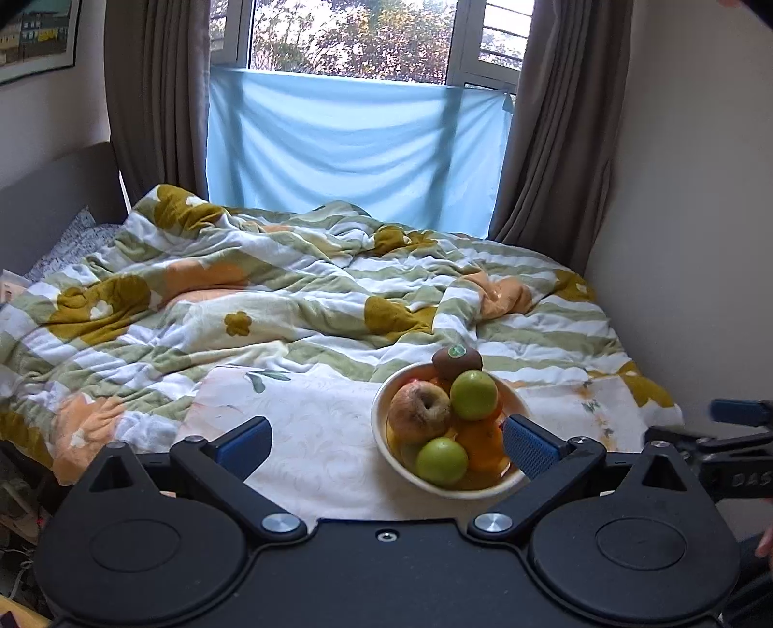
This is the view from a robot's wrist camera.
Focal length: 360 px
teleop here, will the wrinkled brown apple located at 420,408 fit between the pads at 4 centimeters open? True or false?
false

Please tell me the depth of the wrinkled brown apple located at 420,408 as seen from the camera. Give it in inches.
approx. 14.2 inches

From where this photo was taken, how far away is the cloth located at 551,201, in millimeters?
approx. 1299 millimeters

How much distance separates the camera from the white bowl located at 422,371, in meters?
approx. 0.454 meters

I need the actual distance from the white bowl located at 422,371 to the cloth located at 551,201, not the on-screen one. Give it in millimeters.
approx. 1214 millimeters

